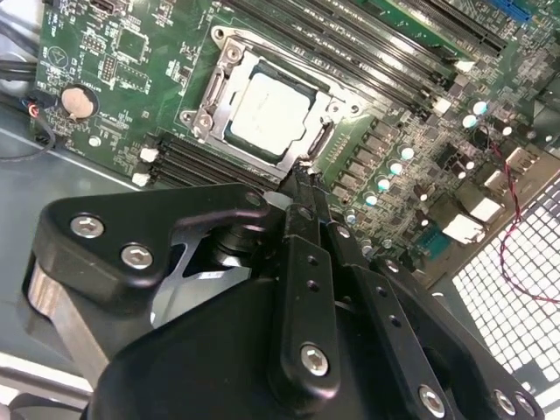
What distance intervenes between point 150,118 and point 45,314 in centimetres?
18.0

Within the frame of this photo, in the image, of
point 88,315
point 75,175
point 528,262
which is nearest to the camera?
point 88,315

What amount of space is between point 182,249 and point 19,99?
0.23m

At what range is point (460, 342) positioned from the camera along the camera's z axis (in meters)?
0.09

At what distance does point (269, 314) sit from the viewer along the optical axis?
0.08 metres

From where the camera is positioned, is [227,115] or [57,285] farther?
[227,115]

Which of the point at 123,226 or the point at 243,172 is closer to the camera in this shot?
the point at 123,226

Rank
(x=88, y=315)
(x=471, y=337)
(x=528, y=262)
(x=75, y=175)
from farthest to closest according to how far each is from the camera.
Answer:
(x=75, y=175) > (x=528, y=262) > (x=471, y=337) > (x=88, y=315)

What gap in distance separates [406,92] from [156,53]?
154 millimetres

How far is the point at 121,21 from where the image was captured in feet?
0.66

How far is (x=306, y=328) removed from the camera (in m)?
0.07

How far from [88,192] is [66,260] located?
0.18 meters

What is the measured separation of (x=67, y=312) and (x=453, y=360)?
0.09 meters

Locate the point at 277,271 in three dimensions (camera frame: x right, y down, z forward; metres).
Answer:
(0.000, 0.017, 0.092)

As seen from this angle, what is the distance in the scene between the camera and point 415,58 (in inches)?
7.93

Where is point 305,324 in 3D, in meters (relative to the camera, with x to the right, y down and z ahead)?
(0.005, 0.023, 0.069)

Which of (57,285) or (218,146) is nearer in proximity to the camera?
(57,285)

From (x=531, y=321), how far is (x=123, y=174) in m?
0.27

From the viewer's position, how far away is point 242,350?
0.216ft

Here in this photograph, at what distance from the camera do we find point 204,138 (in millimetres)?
234

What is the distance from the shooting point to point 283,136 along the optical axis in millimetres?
224

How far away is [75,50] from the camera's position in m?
0.21

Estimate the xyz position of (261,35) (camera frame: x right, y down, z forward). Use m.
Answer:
(-0.010, -0.100, 0.199)
